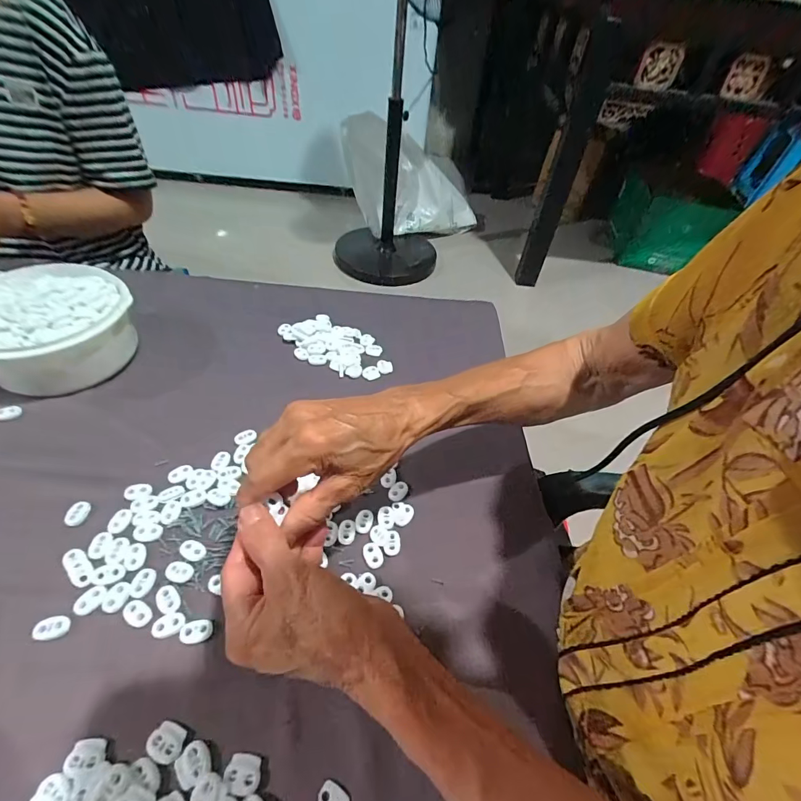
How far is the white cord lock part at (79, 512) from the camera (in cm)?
36.3
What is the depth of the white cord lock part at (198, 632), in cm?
30.8
